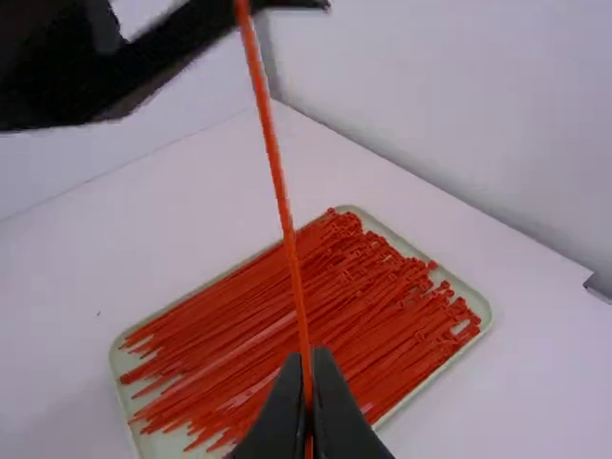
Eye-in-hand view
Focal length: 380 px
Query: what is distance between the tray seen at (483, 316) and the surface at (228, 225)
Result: 36.8 cm
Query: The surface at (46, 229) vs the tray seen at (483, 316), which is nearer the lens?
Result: the tray seen at (483, 316)
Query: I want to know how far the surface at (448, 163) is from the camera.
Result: 56.0 cm
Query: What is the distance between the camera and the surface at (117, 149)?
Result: 72.1 cm
